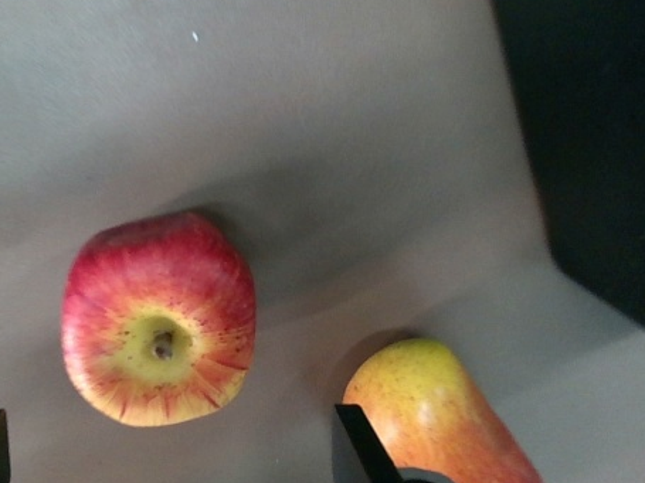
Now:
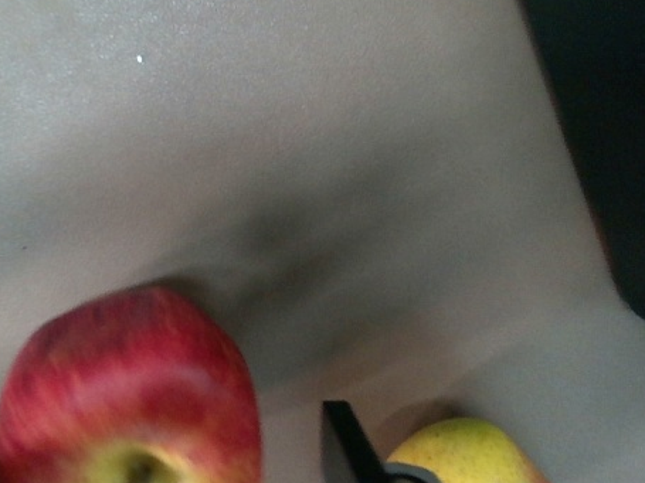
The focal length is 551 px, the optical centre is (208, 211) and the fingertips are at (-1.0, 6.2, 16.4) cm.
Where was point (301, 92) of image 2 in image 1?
[318, 74]
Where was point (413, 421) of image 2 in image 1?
[381, 342]
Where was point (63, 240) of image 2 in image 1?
[120, 173]
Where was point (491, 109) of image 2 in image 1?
[465, 100]
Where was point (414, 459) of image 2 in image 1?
[379, 364]
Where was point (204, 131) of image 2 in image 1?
[240, 97]
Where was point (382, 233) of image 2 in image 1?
[370, 191]
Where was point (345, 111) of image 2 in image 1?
[351, 92]
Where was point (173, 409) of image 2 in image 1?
[194, 287]
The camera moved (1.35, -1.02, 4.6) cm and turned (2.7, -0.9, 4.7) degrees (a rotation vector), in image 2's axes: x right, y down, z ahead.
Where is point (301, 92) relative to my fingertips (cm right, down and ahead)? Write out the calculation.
Match in image 1: (318, 74)
Lens distortion: small, but the parallax is too slight for a reliable depth
Depth ~ 16.6 cm
Right of the camera = (x - centre x) * depth / focal length = (301 - 208) * 16.6 / 551 = 2.8 cm
Down from the camera = (y - centre y) * depth / focal length = (92 - 211) * 16.6 / 551 = -3.6 cm
Offset = (right, down, depth) - fingertips = (2.8, -3.6, 16.6) - (-1.0, 6.2, 16.4) = (3.8, -9.8, 0.2) cm
Would the fingertips close on that exact spot? no
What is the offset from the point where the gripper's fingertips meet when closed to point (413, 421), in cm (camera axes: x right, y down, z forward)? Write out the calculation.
Match in image 1: (381, 342)
Lens distortion: small
Corrected for the turn = (381, 342) rotated by (-2.7, 0.9, -4.7) degrees = (404, 355)
Disparity in y = 355 - 421 = -66 px
Pixels from centre = 355 - 211 = 144 px
Depth = (focal length * move down - pixels from centre * move ahead) / disparity = (551 * (-1.02) - 144 * 4.6) / (-66) = (-562.02 - 662.4) / (-66) = -1224.42 / (-66) = 18.6 cm
Right of the camera = (x - centre x) * depth / focal length = (413 - 208) * 18.6 / 551 = 6.9 cm
Down from the camera = (y - centre y) * depth / focal length = (421 - 211) * 18.6 / 551 = 7.1 cm
Offset = (right, down, depth) - fingertips = (6.9, 7.1, 18.6) - (-1.0, 6.2, 16.4) = (7.9, 0.9, 2.2) cm
Would the fingertips close on that exact spot? no
